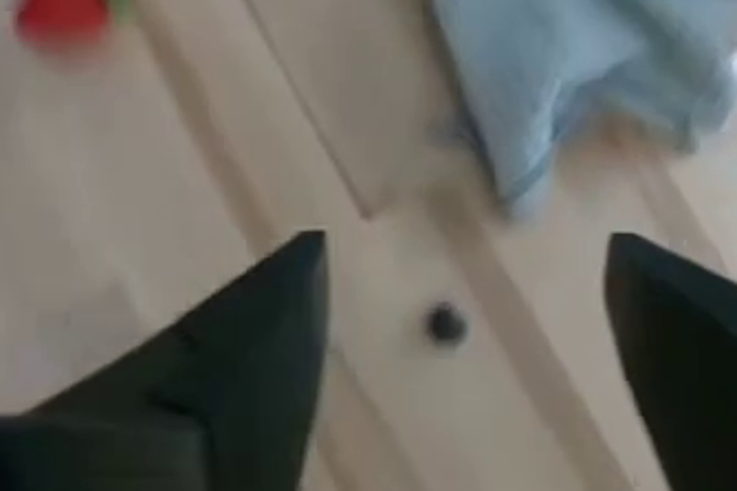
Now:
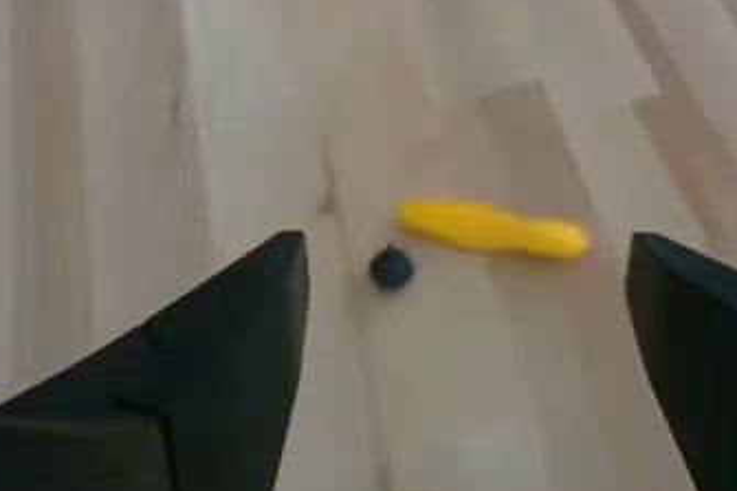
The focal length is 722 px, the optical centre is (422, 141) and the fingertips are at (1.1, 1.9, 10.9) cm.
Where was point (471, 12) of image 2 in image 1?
[22, 177]
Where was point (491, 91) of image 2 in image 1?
[59, 298]
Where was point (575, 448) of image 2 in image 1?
out of view
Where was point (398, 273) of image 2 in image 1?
out of view
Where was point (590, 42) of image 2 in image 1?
[176, 210]
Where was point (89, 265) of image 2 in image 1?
out of view
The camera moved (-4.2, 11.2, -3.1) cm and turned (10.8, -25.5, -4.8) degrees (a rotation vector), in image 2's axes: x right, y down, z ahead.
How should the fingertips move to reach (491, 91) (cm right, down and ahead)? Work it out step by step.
Match in image 1: (59, 298)
Lens distortion: small
With the camera's turn undone = (59, 298) rotated by (-10.8, 25.5, 4.8) degrees = (382, 406)
Parallax in y = 406 - 91 = 315 px
Pixels from centre = 406 - 141 = 265 px
Depth = (focal length * move down - pixels from centre * move ahead) / parallax = (722 * 11.2 - 265 * (-3.1)) / 315 = (8086.4 - (-821.5)) / 315 = 8907.9 / 315 = 28.3 cm
Right of the camera = (x - centre x) * depth / focal length = (491 - 422) * 28.3 / 722 = 2.7 cm
Down from the camera = (y - centre y) * depth / focal length = (91 - 141) * 28.3 / 722 = -2.0 cm
Offset = (right, down, depth) - fingertips = (2.7, -2.0, 28.3) - (1.1, 1.9, 10.9) = (1.6, -3.9, 17.4) cm
Between the fingers? no
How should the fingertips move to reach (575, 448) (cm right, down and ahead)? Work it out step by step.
Match in image 1: out of view, so can't triangulate
Depth by eye ≈ 21.6 cm
Right of the camera = (x - centre x) * depth / focal length = (575 - 422) * 21.6 / 722 = 4.6 cm
Down from the camera = (y - centre y) * depth / focal length = (448 - 141) * 21.6 / 722 = 9.2 cm
Offset = (right, down, depth) - fingertips = (4.6, 9.2, 21.6) - (1.1, 1.9, 10.9) = (3.5, 7.3, 10.7) cm
Between the fingers? no
